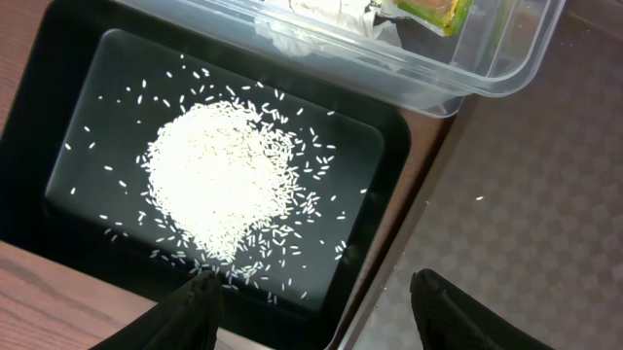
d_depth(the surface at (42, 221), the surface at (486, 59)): 5.2 centimetres
